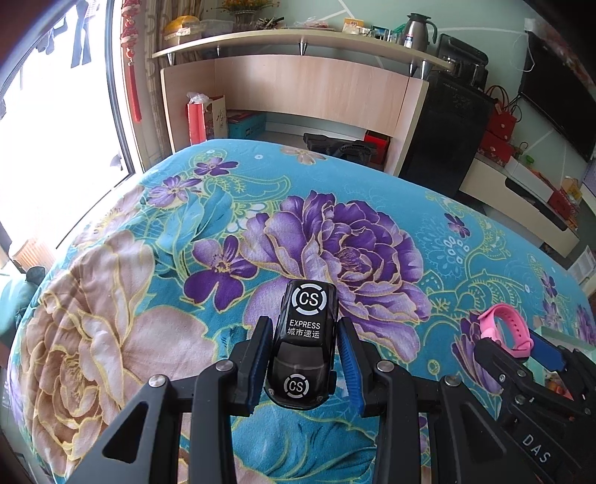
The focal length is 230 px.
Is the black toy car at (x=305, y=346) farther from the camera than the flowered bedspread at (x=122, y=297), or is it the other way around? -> My answer is the flowered bedspread.
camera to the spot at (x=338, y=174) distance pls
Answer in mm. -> It's about 314 millimetres away.
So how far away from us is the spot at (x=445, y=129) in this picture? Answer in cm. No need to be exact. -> Depth: 82 centimetres.
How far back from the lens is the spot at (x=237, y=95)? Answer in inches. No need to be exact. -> It's 45 inches away.
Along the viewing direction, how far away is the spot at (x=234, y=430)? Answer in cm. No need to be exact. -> 12 centimetres from the camera.
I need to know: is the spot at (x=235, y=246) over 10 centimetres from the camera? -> Yes
